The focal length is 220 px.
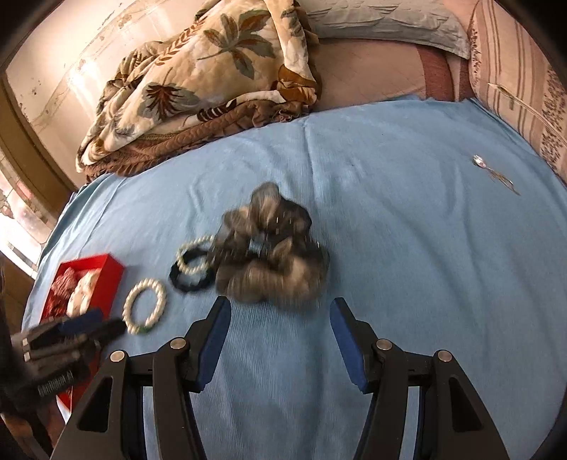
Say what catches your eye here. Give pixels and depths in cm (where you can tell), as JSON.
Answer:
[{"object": "leaf-print blanket", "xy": [213, 77], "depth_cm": 29.5}, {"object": "grey scrunchie", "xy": [273, 262], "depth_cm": 15.3}, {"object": "small silver hairpin", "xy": [492, 173]}]

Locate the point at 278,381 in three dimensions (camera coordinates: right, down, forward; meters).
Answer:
(-0.001, 0.100, 0.135)

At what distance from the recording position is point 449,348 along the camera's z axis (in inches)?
4.19

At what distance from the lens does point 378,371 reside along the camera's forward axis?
0.203 feet

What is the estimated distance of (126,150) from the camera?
1.414 feet

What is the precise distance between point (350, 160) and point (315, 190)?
0.223 feet

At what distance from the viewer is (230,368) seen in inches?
5.86

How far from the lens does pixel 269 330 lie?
161mm

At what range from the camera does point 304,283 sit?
5.54 inches

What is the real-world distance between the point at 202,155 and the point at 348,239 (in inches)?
13.00

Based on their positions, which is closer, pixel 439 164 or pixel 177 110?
pixel 439 164

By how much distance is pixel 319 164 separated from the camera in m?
0.256

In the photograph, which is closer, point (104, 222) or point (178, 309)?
point (178, 309)

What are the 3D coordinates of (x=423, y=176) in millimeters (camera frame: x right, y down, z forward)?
(164, -77, 200)

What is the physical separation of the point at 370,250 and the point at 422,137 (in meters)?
0.217

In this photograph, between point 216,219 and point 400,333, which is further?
point 216,219

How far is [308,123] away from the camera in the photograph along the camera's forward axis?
0.337 m

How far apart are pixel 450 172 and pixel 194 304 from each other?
32.0cm
